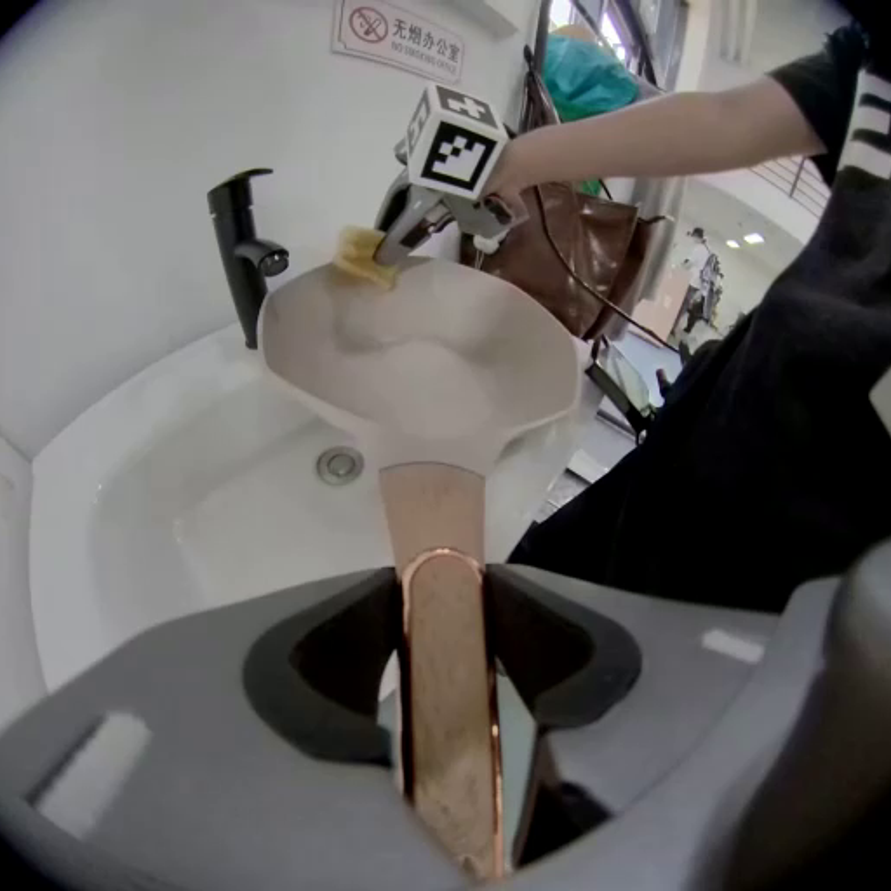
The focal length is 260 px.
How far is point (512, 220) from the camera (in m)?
0.229
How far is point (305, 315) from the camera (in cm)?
24.6
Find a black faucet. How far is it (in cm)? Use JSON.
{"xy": [246, 282], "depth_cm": 21.1}
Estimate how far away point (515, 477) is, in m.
0.210
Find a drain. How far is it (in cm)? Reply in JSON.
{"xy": [338, 465], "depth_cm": 29.8}
